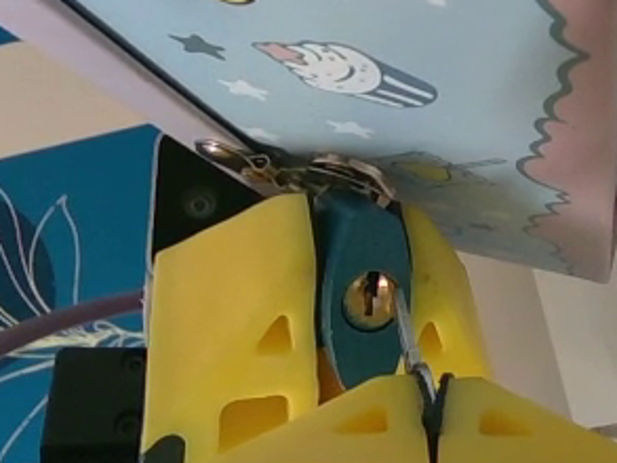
Work out how far the spot at [569, 447] is from the camera's viewpoint. Measure in inches. Answer in JSON. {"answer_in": 2.9}
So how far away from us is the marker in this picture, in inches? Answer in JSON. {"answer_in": null}
Distance from camera to the slim key: does it exceed 3 inches? Answer in JSON. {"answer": true}
Please identify which of the spot at [196, 74] and the spot at [483, 369] is nearest the camera. Answer in JSON. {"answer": "spot at [196, 74]"}
